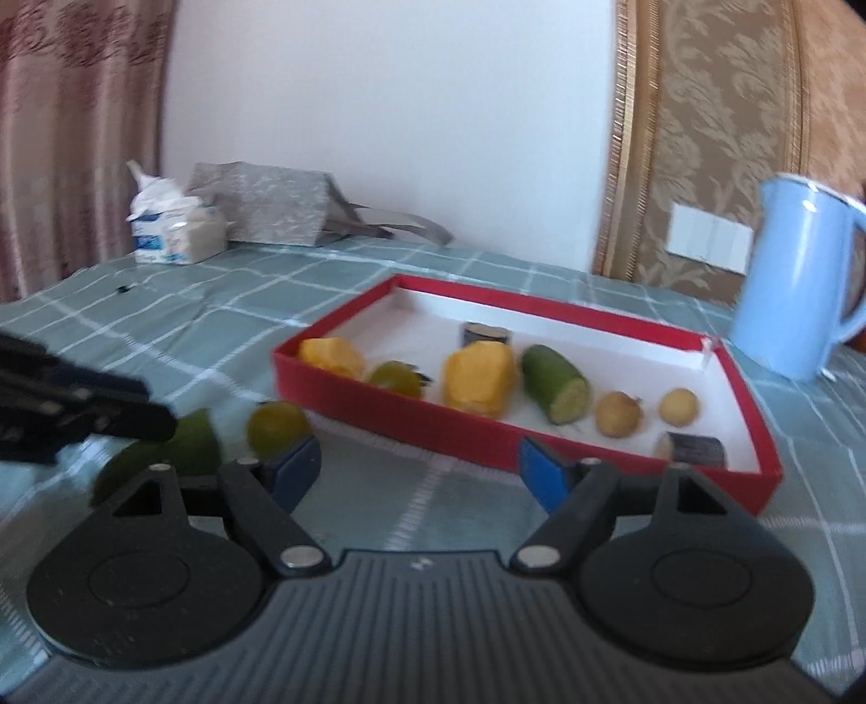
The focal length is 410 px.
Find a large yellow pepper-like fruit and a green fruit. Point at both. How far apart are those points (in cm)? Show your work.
Large yellow pepper-like fruit: at (479, 375), depth ~ 24.3 cm
Green fruit: at (555, 382), depth ~ 24.1 cm
Gap across the image ~ 4.8 cm
Depth gap = 24.3 - 24.1 = 0.2 cm
Distance = sqrt(gap across the image**2 + depth gap**2) = sqrt(4.8**2 + 0.2**2) = 4.8 cm
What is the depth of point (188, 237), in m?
0.501
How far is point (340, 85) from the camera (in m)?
0.783
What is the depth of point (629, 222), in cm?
61.8
